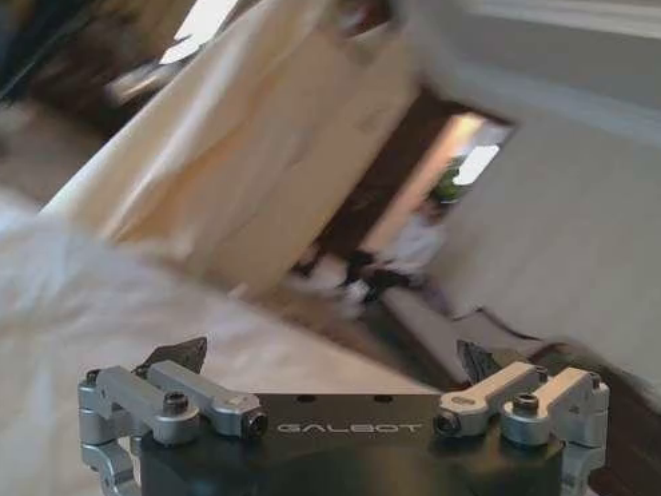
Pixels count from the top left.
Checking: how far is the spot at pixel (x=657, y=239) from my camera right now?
About 3.47 meters.

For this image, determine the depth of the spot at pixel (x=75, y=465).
About 0.45 meters.

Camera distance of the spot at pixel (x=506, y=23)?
About 3.94 meters.

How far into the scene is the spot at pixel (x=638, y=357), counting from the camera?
About 3.27 meters.

